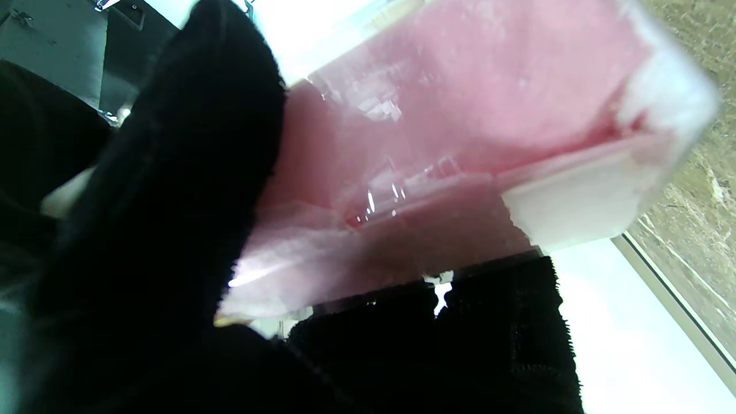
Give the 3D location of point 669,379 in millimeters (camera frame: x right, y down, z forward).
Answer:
(369, 208, 382)

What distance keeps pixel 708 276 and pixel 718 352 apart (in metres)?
0.170

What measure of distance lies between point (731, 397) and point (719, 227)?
285mm

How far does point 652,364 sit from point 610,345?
46 mm

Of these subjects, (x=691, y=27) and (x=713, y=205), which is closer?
(x=691, y=27)

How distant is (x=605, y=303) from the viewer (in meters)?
0.442

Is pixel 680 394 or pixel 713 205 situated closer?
pixel 713 205

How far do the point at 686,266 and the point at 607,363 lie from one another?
7.36 inches

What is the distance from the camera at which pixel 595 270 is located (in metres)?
0.462

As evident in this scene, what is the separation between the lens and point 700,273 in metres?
0.285

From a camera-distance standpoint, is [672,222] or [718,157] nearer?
[718,157]

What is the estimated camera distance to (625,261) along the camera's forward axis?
0.450 m

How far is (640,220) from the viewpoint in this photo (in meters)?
0.336

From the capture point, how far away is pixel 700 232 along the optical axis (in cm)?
25.3

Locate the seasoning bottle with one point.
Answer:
(460, 132)

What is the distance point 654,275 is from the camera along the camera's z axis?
41.7 centimetres

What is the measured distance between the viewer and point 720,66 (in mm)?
160

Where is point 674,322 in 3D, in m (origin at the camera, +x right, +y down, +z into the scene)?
(0.391, 0.143, 0.400)
